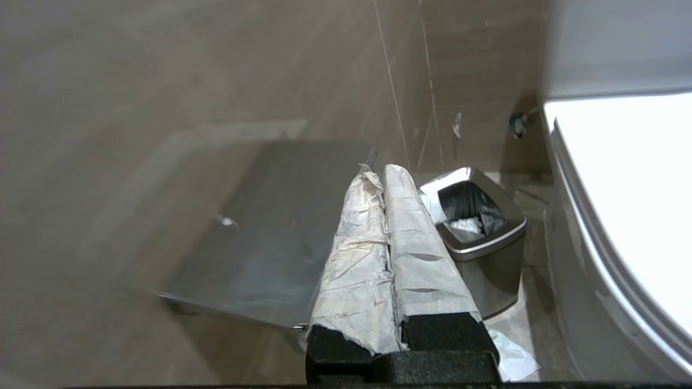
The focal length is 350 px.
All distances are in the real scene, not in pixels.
The spot at (x=33, y=73) to the spot at (x=614, y=109), how far?
74.0 centimetres

In this image, which is closer: the spot at (x=614, y=30) or the spot at (x=274, y=362)?
The spot at (x=274, y=362)

Checking: how far is the spot at (x=614, y=30) from the spot at (x=18, y=155)?
75.6 centimetres

From the viewpoint of this shot, is the spot at (x=614, y=109) under 90 centimetres away?
Yes

